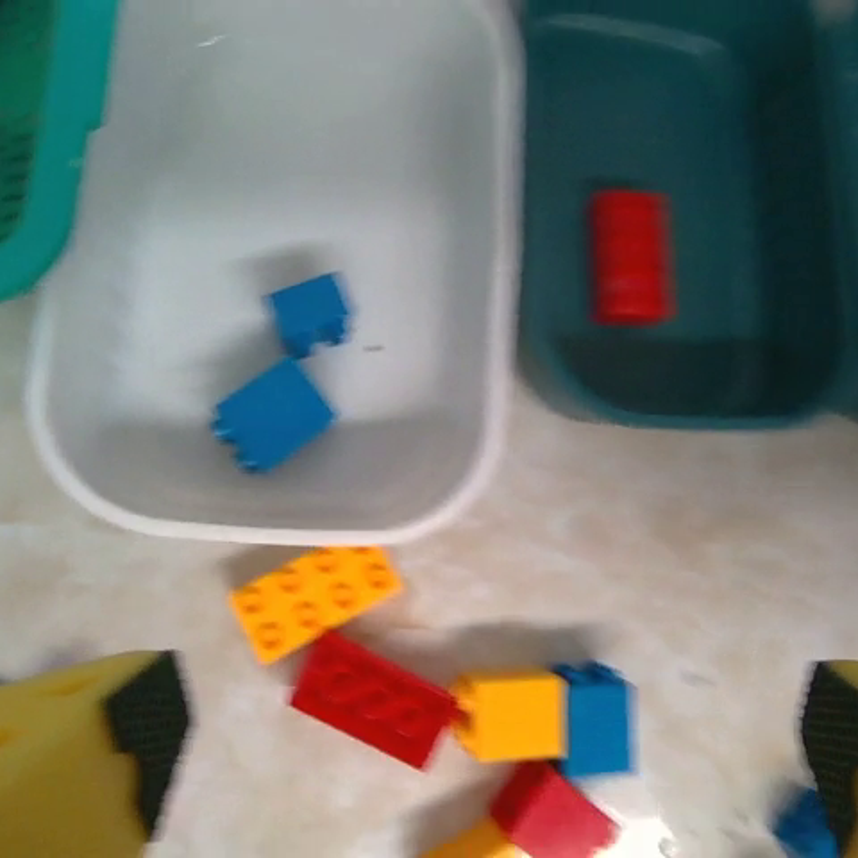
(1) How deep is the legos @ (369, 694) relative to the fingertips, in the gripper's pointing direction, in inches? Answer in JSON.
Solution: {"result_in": 6}
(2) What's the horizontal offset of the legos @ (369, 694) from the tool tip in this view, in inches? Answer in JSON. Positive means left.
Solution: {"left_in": 2}
